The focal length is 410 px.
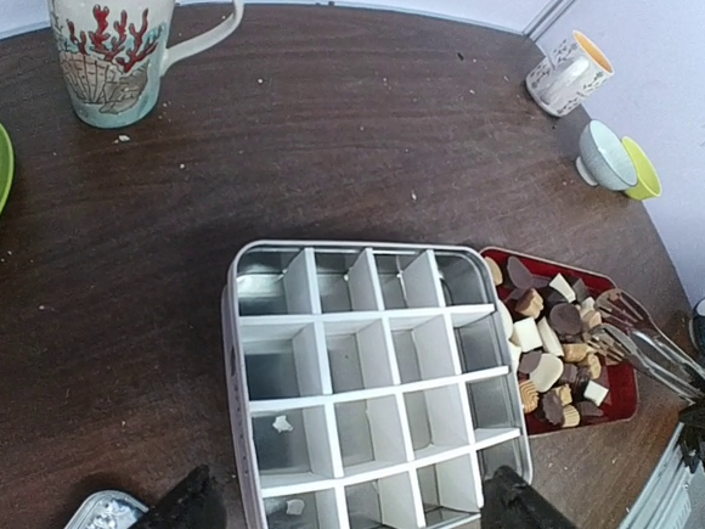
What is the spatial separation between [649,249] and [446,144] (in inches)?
16.47

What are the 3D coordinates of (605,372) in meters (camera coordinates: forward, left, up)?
(0.389, -0.285, -0.119)

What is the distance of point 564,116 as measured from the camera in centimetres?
58.4

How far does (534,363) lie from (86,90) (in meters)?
0.415

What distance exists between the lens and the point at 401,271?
12.05 inches

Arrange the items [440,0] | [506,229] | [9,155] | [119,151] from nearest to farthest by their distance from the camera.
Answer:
[9,155]
[119,151]
[506,229]
[440,0]

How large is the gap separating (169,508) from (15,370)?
0.682 ft

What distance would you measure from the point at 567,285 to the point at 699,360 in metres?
0.431

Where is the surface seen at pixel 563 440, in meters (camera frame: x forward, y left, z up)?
(0.328, -0.200, -0.165)

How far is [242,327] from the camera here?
21.5 cm

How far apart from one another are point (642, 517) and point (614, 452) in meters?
0.110

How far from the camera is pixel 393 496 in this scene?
22.7 cm

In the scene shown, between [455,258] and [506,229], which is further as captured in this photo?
[506,229]

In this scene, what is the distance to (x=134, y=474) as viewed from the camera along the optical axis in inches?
7.68

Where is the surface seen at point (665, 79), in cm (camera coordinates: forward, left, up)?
(54.1, -56.4, 33.9)

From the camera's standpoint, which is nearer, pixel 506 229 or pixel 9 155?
pixel 9 155

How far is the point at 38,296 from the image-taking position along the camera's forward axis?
0.209 m

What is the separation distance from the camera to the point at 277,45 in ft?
1.245

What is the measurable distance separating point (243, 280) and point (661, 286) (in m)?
0.621

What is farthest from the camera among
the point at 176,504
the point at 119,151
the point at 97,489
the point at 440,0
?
the point at 440,0

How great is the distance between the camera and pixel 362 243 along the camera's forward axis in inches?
9.95

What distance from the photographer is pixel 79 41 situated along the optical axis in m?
0.188
